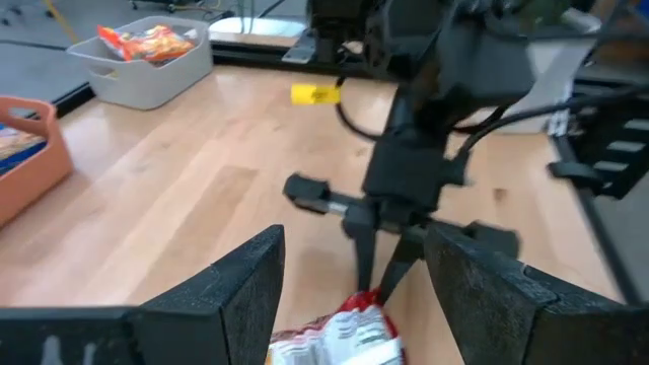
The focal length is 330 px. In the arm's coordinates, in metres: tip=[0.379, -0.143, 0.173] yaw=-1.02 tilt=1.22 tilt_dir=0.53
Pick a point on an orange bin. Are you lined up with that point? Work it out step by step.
Orange bin: pixel (30, 178)
Where the gripper would land if it went straight down: below the image
Error right in the image ≈ -0.324 m
Error up in the image ≈ 0.200 m
Image right, in the arm's axes = (cos(yaw), sin(yaw)) = (cos(-1.02), sin(-1.02)) = (0.523, -0.852)
Image up, in the arm's axes = (-sin(yaw), cos(yaw)) = (0.852, 0.523)
Move = error right * image right + error up * image up = -0.324 * (0.523, -0.852) + 0.200 * (0.852, 0.523) = (0.001, 0.381) m
Goal = tip + move = (0.379, -0.143) + (0.001, 0.381) = (0.380, 0.238) m
Distance to move = sqrt(0.001^2 + 0.381^2) = 0.381 m
Lined up (within 0.02 m)? 0.381 >= 0.02, so no
